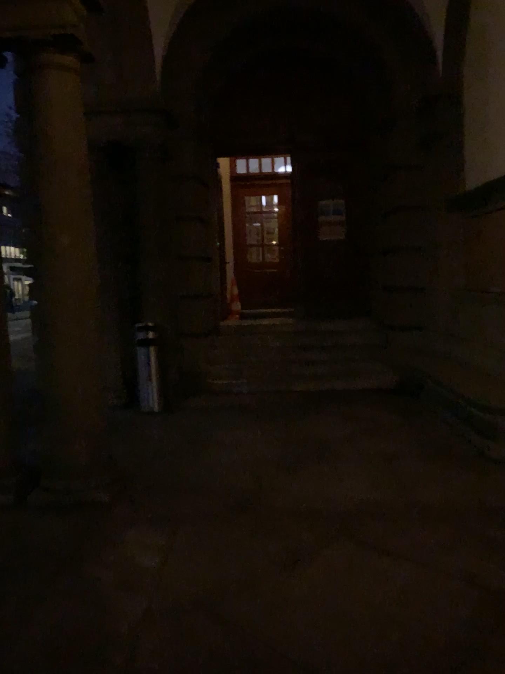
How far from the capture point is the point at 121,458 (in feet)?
15.4

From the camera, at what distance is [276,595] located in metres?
2.62

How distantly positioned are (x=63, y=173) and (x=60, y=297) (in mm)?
810

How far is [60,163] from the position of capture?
3.68 metres

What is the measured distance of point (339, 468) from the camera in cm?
424

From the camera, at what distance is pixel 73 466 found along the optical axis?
153 inches

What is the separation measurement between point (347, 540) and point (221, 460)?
1.62 meters

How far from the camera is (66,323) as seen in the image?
3.76 m

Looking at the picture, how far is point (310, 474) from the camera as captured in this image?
417 cm

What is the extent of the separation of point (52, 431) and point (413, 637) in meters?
2.65

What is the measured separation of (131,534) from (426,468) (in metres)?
2.17

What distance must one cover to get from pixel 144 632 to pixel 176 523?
1.04 meters

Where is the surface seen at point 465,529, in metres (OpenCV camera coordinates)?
(1.22, 1.13, 3.20)

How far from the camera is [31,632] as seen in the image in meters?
2.41

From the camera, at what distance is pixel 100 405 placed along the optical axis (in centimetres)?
403

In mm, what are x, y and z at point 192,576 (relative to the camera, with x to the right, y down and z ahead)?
(-298, 1236, 2816)

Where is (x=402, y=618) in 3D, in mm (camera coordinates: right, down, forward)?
(646, 1236, 2406)
